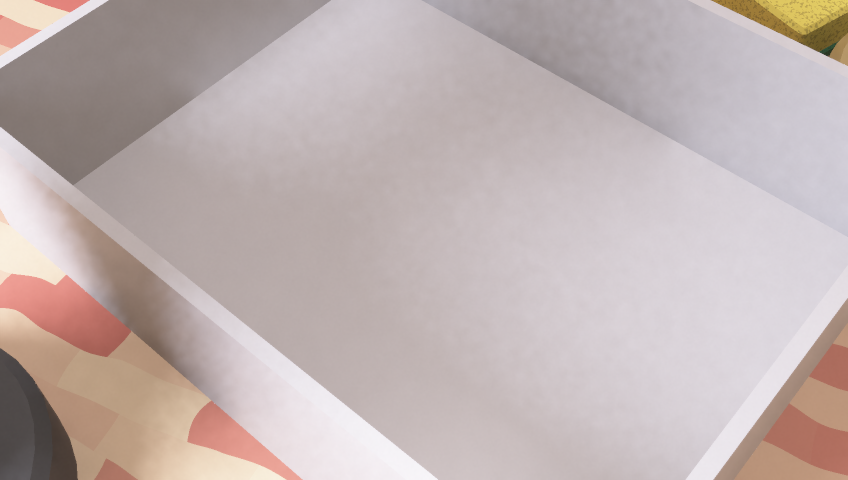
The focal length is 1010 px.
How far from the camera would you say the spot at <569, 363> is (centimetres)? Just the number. 35.3
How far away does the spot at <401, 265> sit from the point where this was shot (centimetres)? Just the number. 38.0
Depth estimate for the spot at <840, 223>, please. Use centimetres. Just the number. 38.3
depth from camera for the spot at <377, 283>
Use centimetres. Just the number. 37.5
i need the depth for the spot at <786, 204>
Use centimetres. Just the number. 39.5
